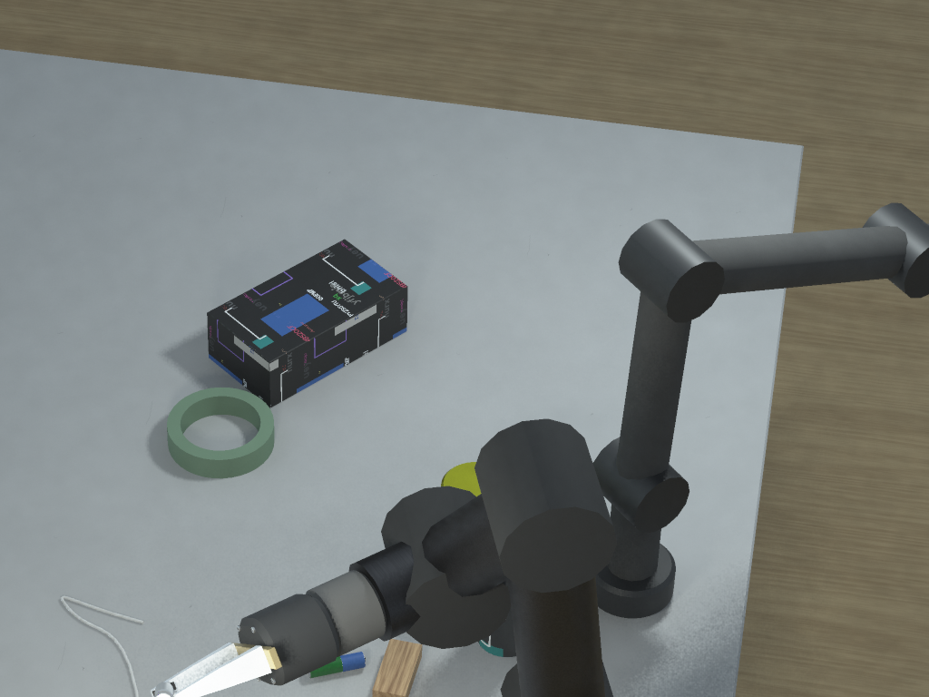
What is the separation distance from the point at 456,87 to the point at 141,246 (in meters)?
1.763

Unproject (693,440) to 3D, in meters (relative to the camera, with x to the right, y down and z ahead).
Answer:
(0.220, 0.088, 2.842)

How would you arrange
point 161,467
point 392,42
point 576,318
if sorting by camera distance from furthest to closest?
point 392,42 > point 576,318 > point 161,467

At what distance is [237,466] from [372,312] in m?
0.222

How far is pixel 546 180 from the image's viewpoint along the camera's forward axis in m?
3.139

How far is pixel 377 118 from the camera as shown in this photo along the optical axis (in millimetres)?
3212

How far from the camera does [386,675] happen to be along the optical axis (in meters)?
2.583

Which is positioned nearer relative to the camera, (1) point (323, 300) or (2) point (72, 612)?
(2) point (72, 612)

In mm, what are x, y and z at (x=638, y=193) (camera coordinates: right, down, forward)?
(183, -163, 3126)

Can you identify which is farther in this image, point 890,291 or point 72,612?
point 890,291

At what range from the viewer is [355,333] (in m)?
2.890

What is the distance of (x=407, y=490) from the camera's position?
2.779 meters

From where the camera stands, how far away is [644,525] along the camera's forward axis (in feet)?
8.481

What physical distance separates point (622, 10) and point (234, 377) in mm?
2169

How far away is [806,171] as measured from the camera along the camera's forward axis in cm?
460.4

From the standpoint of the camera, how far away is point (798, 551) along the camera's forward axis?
156.68 inches

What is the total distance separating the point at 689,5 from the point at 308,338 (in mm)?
2223
